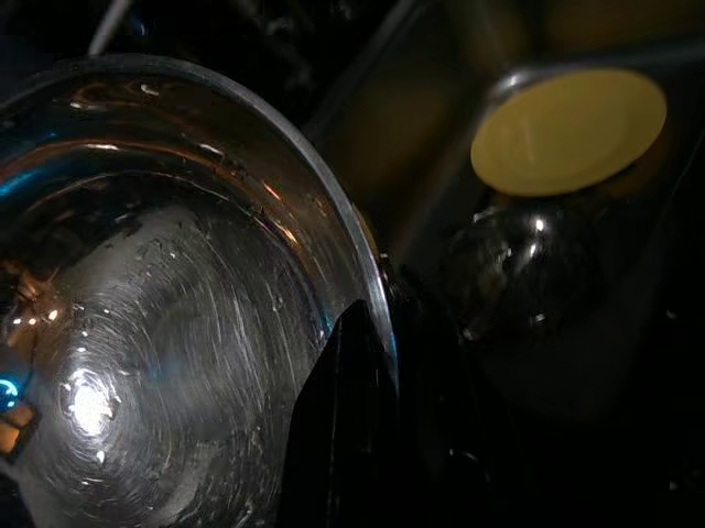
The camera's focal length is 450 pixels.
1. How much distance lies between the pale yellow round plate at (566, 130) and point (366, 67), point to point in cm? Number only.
24.1
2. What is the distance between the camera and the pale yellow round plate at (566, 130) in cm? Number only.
51.5
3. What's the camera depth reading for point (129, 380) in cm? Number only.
14.2
